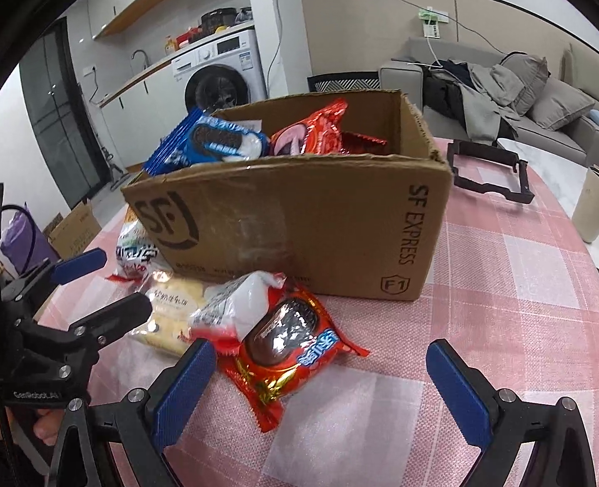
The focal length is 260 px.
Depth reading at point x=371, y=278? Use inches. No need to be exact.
around 6 inches
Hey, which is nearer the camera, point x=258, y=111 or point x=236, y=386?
point x=236, y=386
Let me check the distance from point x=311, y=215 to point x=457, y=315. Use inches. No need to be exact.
around 5 inches
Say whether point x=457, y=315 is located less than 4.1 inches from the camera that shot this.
no
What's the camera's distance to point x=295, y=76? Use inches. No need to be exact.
around 55 inches
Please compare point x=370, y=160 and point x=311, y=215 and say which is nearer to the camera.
point x=370, y=160
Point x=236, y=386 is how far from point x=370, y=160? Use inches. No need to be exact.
around 6 inches
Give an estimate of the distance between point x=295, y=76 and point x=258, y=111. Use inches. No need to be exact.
around 59 inches
